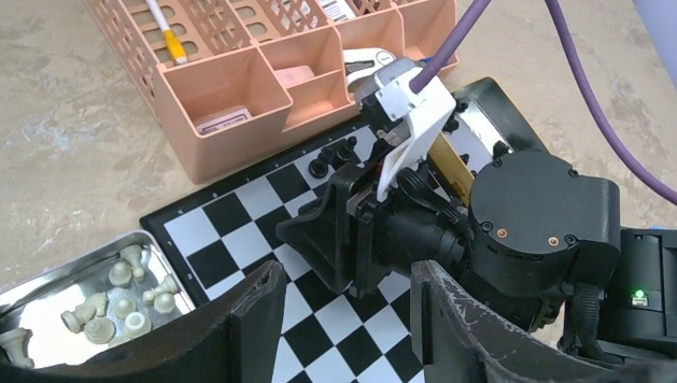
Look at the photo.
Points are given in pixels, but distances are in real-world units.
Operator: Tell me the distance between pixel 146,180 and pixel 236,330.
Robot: About 353 millimetres apart.
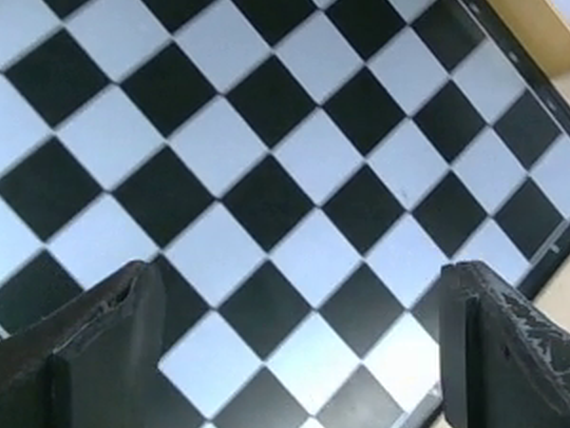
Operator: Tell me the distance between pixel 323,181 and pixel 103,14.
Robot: About 117 millimetres apart.
